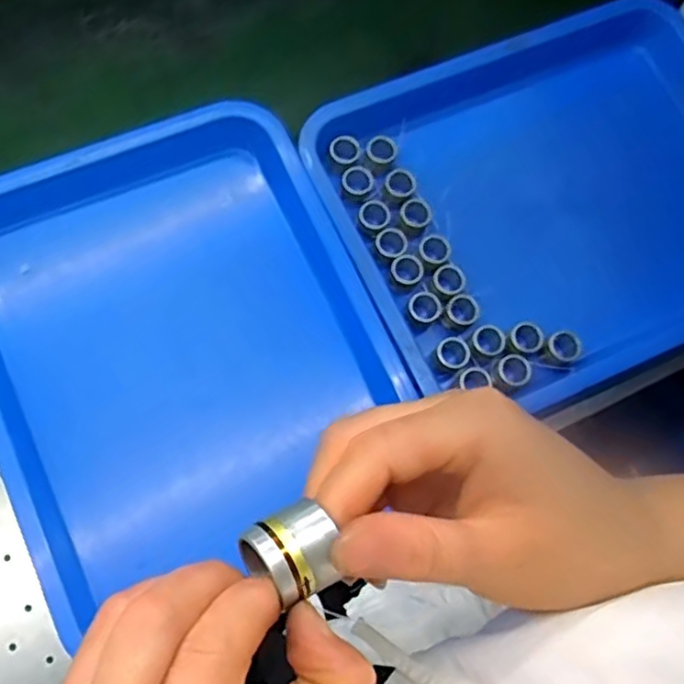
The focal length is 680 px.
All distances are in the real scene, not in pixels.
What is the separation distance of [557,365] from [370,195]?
0.675 feet

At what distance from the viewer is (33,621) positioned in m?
0.448

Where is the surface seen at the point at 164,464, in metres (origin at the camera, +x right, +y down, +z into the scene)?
(-0.135, 0.094, 0.496)

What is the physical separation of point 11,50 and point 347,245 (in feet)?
1.163

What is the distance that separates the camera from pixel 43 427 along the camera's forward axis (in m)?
0.484

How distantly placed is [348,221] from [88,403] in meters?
0.248

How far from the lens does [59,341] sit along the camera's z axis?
0.507 m

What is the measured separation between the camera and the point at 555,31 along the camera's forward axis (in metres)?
0.737

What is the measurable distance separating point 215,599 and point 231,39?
0.609 metres

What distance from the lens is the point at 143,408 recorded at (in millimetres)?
505

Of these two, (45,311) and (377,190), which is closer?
(45,311)

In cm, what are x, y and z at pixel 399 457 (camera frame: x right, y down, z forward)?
(1.6, 3.4, 19.6)

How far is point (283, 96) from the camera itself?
0.668m

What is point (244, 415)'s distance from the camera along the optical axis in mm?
515

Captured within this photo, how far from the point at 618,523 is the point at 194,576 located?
0.444 ft

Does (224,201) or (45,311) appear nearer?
(45,311)

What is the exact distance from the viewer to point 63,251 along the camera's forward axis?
1.750ft

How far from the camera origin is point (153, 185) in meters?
0.560

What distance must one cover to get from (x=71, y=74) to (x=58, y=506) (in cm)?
38.4

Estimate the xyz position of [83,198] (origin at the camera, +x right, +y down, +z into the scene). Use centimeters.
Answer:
(-20.9, -11.3, 53.8)

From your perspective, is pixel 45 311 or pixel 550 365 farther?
pixel 550 365
